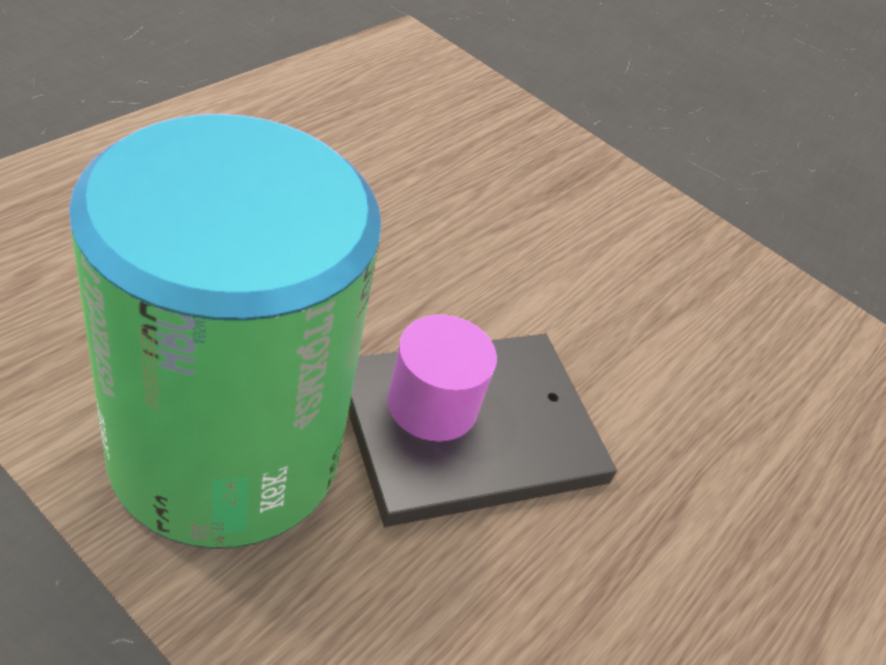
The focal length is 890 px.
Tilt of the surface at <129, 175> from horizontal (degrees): 0 deg
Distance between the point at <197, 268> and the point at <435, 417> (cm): 11.8 cm
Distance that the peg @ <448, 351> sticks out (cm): 2.8 cm
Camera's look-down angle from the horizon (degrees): 46 deg
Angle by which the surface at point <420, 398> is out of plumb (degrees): 0 deg
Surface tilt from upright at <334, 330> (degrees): 0 deg
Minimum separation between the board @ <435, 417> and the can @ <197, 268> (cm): 0.7 cm
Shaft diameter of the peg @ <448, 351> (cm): 3.3 cm
